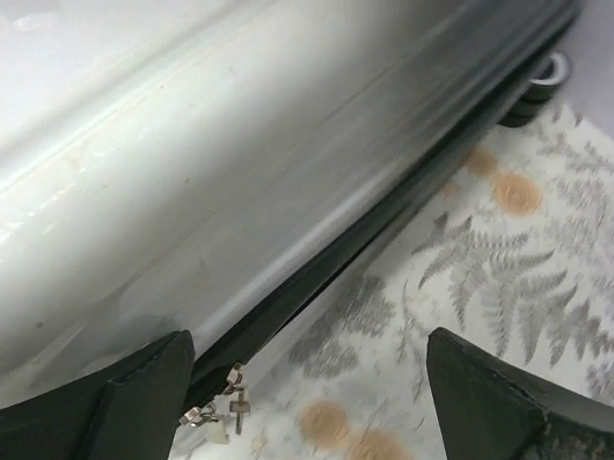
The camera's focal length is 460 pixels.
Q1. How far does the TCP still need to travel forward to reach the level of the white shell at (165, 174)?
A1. Approx. 1.3 cm.

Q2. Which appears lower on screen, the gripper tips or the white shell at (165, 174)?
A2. The gripper tips.

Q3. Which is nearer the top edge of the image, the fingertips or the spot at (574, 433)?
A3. The fingertips.

